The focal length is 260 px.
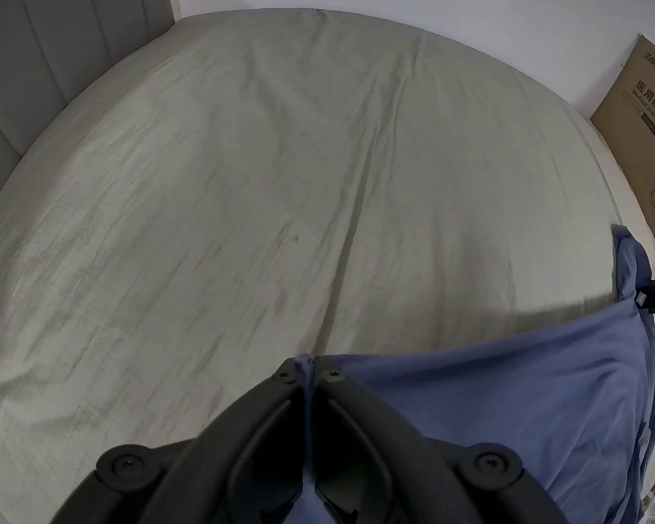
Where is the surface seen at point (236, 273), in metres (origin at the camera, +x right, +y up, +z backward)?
(-0.060, -0.008, -0.165)

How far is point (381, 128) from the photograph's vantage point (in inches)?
9.60

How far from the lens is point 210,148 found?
21.0 centimetres

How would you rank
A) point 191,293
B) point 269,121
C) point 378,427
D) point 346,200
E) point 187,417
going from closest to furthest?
1. point 378,427
2. point 187,417
3. point 191,293
4. point 346,200
5. point 269,121

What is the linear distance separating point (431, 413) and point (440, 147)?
24.8 centimetres

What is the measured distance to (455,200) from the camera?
214mm

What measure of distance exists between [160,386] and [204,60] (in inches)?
17.41

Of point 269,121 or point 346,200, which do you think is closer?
point 346,200

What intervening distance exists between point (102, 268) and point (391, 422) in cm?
21.7

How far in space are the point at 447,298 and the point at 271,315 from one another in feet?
0.40

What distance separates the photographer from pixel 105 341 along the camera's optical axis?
132mm

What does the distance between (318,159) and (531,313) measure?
0.23m

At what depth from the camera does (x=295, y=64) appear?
0.968 ft

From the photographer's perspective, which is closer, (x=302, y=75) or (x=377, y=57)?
(x=302, y=75)

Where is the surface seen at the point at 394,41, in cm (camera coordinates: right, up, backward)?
(14.8, 44.7, -39.3)

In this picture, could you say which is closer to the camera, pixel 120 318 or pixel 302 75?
pixel 120 318

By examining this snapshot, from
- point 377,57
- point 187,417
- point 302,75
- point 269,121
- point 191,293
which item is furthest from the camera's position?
point 377,57

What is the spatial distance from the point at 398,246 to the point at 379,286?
36 mm

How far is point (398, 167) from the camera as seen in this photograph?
8.71 inches

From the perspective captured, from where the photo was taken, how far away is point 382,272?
0.18 m

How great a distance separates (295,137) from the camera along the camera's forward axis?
0.736ft

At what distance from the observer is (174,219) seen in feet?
0.58

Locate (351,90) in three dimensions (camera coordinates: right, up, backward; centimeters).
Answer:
(3.3, 20.8, -27.2)
